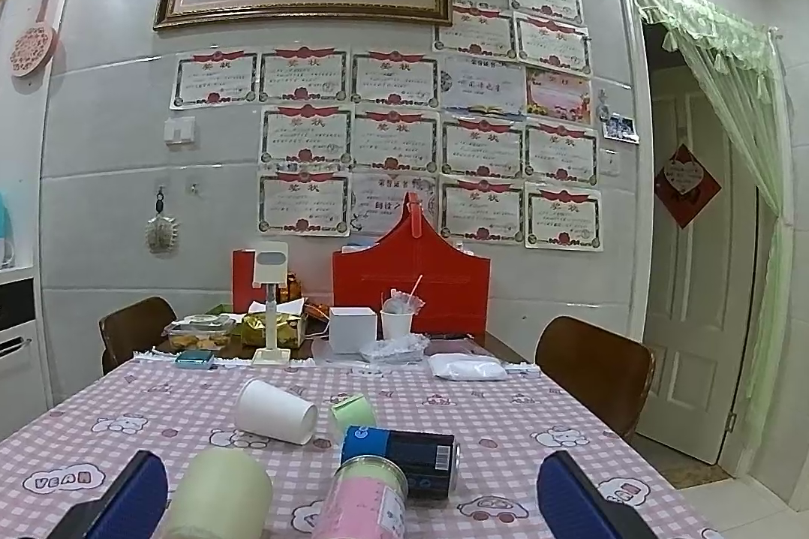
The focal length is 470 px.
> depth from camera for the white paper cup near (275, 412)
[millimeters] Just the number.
550
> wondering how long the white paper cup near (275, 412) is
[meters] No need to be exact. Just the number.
0.10
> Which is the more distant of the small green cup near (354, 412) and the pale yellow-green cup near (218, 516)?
small green cup
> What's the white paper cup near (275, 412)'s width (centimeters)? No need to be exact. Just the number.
7
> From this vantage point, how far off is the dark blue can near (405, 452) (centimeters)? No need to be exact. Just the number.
43
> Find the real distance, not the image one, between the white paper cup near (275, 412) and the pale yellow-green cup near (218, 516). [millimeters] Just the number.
251
